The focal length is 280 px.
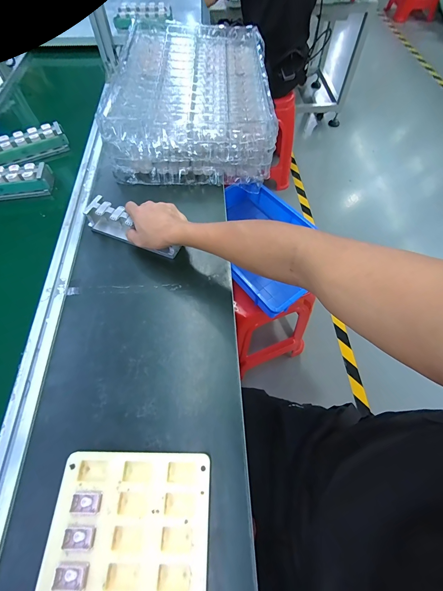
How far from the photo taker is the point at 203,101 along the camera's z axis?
620 millimetres

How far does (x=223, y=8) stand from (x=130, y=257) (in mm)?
1752

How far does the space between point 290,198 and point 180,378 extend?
153.0 centimetres

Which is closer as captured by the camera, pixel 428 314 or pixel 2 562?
pixel 428 314

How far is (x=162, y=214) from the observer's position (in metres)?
0.473

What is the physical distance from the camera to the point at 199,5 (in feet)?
3.367

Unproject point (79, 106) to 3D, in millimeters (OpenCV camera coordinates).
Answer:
(-741, -988, 1437)

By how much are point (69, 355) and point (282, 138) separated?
150.5cm

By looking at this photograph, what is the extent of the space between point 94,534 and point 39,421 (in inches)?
6.50

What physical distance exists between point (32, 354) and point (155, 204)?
318 mm

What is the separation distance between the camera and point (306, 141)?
6.661ft

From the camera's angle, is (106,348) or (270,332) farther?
(270,332)

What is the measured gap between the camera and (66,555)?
0.302m

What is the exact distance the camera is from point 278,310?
680 millimetres

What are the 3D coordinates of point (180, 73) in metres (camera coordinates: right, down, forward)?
(-0.103, -0.553, 0.687)

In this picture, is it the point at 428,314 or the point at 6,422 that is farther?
the point at 6,422

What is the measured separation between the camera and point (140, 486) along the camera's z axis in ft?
1.107

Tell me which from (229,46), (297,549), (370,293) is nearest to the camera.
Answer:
(370,293)

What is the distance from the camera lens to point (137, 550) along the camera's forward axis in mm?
310

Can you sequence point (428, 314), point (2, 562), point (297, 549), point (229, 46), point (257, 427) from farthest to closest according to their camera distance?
point (229, 46) → point (257, 427) → point (297, 549) → point (2, 562) → point (428, 314)

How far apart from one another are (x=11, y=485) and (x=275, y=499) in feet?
1.222

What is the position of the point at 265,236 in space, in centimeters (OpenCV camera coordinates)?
(5.5, -7.3, 34.1)

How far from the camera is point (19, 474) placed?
0.357 m
